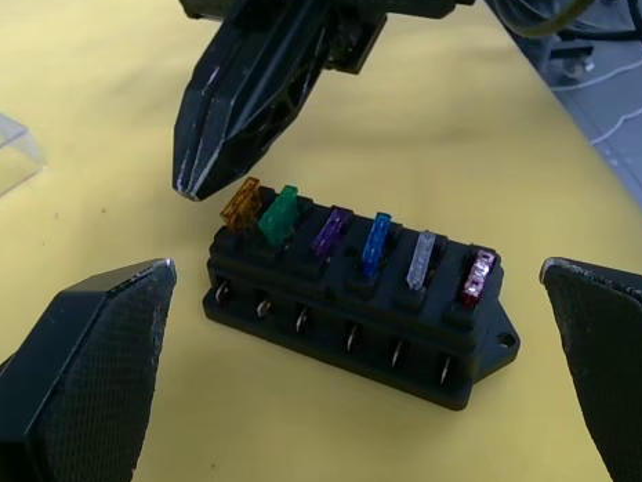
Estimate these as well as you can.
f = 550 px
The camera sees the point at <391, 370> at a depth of 163mm.
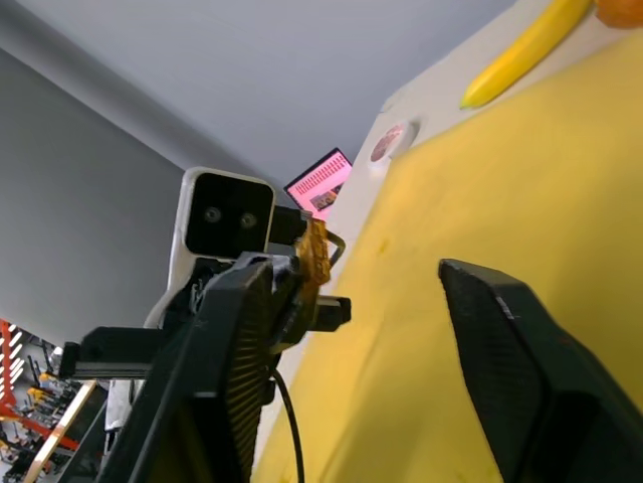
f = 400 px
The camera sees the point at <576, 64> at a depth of 357mm.
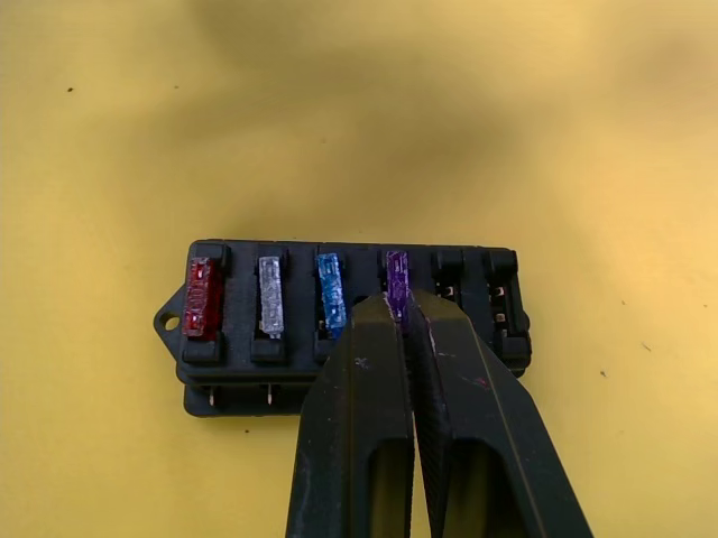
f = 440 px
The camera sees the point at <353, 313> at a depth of 83mm.
